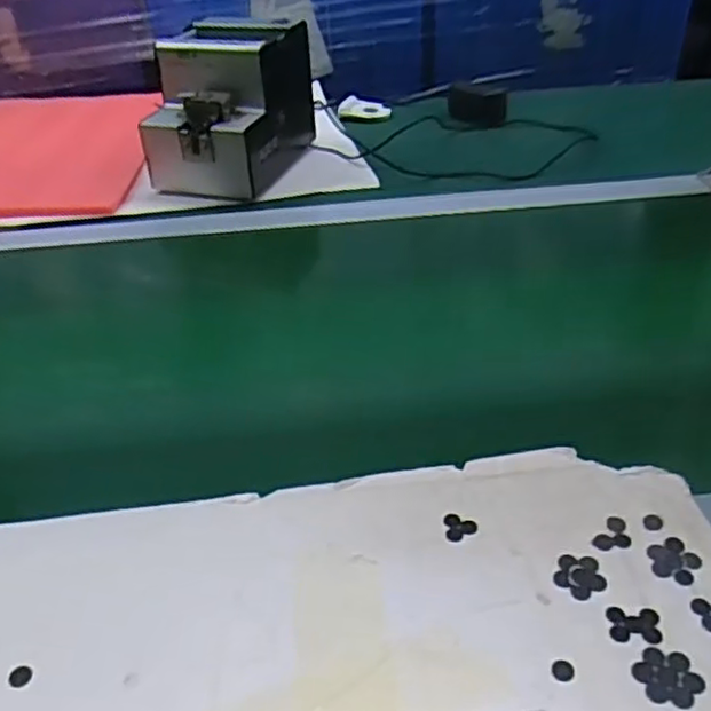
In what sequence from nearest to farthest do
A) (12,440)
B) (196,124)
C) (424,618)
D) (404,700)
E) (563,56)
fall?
(404,700) → (424,618) → (196,124) → (12,440) → (563,56)

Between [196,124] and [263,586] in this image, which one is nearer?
[263,586]

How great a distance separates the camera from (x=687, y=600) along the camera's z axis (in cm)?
38.6

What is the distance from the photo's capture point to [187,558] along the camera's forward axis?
0.415 m

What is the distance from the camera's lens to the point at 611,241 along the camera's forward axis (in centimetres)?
132.4

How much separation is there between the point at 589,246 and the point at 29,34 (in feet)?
3.112

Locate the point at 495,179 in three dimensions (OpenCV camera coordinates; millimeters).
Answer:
(156, -197, 846)

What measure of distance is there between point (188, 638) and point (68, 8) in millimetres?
998

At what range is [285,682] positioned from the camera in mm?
353

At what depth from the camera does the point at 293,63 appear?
0.844m

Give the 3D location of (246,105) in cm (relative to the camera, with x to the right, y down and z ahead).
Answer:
(-11.5, -26.4, 79.7)

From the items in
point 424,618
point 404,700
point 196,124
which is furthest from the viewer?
point 196,124

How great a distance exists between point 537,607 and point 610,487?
0.097m

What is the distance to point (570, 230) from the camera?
1316 mm

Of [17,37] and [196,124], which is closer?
[196,124]

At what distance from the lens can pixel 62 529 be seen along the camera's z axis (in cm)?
42.6

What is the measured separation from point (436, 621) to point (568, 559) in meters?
0.083

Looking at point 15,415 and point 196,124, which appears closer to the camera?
point 196,124

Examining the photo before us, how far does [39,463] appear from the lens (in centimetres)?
108.2

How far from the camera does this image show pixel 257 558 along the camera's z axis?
0.412 metres

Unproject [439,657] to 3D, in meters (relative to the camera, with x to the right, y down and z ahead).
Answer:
(0.040, 0.143, 0.359)

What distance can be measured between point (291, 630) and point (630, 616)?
169 millimetres

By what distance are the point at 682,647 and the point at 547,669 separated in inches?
2.70
